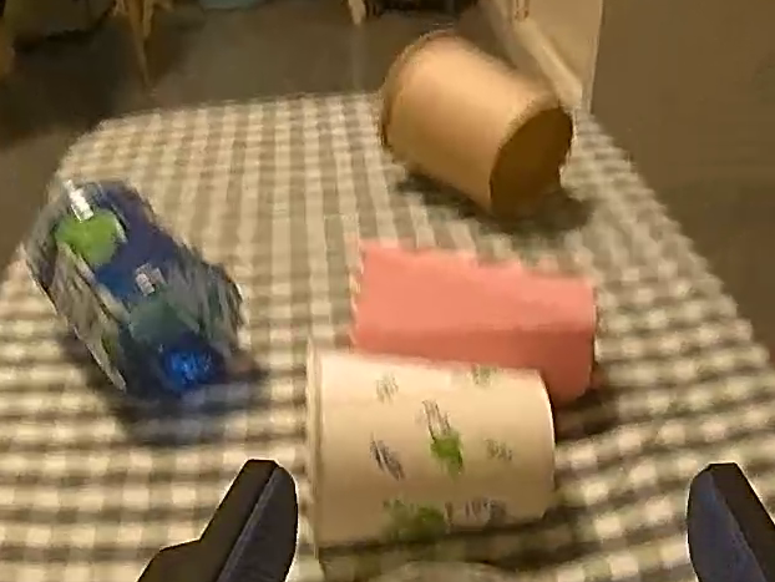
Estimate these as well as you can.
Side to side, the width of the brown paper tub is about 8.4 cm.
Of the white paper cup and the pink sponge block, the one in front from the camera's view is the white paper cup.
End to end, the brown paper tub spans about 12.3 cm.
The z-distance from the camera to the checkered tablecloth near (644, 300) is 39.1 cm.
